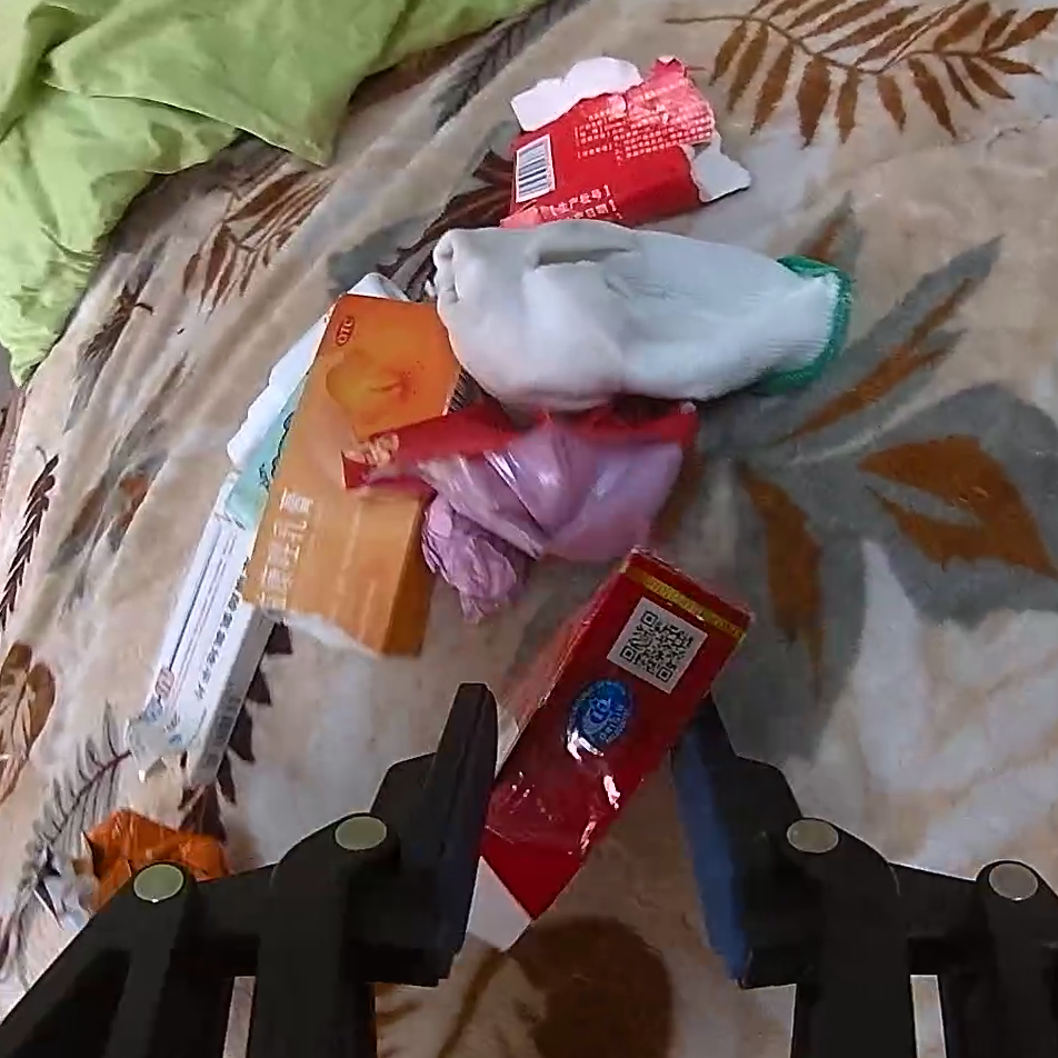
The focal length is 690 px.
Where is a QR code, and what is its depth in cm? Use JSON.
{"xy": [657, 646], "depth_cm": 11.1}
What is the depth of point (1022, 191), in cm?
15.5
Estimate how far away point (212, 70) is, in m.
0.294
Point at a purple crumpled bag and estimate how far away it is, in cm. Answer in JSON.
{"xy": [558, 491], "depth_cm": 14.9}
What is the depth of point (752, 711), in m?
0.151
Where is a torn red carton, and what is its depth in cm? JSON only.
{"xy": [614, 147], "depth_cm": 22.2}
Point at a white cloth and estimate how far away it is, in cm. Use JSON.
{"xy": [625, 325], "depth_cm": 14.8}
